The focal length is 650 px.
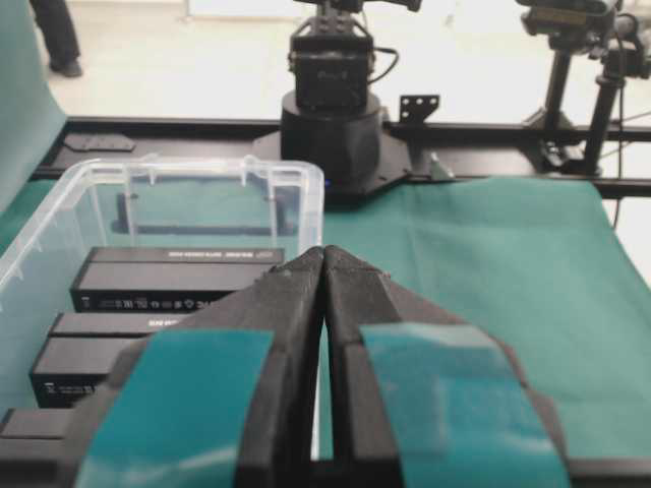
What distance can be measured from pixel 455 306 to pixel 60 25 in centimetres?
278.5

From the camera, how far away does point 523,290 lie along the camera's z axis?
0.123 m

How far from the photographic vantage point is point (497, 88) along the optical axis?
2.899 metres

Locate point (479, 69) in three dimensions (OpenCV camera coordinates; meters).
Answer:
(0.792, -0.818, 3.114)

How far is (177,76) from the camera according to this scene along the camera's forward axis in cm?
305.6

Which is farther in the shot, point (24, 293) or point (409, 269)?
point (409, 269)

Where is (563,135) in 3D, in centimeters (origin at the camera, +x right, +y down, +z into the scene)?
(35.8, -15.0, 93.2)

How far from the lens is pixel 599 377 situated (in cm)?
9.0

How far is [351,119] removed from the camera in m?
0.759

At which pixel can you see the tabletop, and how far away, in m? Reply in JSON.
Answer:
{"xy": [488, 286], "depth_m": 0.133}

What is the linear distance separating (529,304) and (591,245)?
667 mm

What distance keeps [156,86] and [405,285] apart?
8.354ft

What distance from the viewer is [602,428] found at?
0.293 feet

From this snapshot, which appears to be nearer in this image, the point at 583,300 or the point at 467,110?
the point at 583,300

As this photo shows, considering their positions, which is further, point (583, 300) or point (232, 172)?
point (232, 172)

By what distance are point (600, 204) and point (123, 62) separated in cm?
288.3

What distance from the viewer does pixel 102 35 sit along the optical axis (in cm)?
358.6

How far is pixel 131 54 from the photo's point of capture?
3.321 meters
